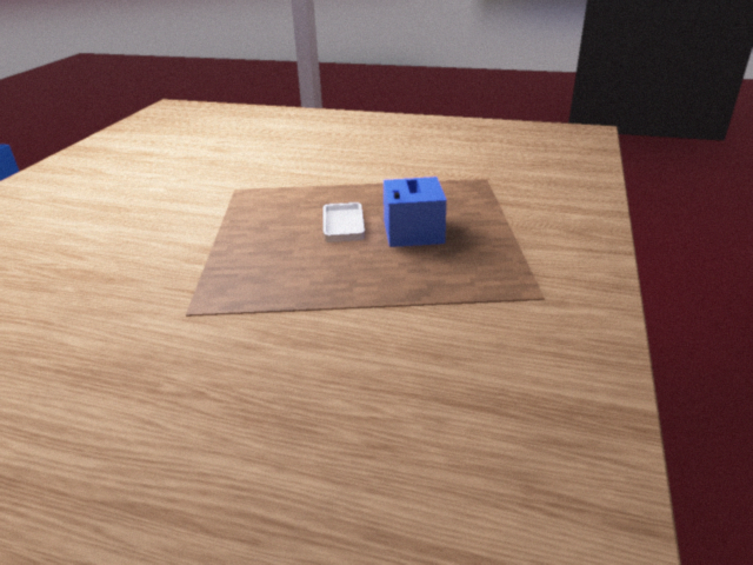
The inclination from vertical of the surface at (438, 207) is 0°.
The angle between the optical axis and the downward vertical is 57°.
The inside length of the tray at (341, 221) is 3.5 inches.
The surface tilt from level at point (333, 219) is 0°.
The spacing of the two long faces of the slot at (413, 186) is 0.6 inches.
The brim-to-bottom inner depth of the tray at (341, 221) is 0.4 inches.
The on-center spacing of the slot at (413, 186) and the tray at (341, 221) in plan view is 4.0 inches.
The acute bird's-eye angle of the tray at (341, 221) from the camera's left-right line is 86°.
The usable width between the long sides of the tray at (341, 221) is 2.0 inches.
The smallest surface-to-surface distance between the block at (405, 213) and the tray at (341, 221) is 1.2 inches.
